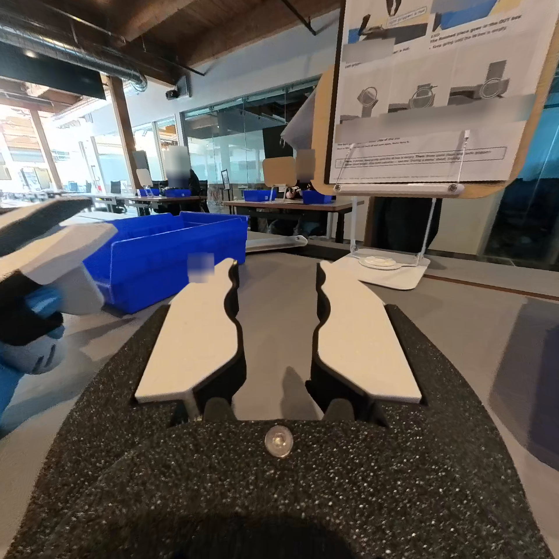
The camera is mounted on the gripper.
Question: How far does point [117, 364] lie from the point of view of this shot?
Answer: 6.8 cm, roughly.

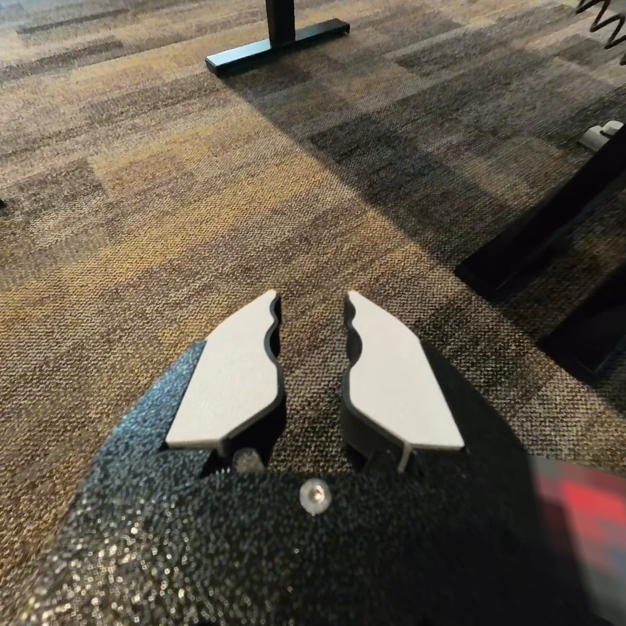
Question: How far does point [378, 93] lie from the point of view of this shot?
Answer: 81.7 cm, roughly.

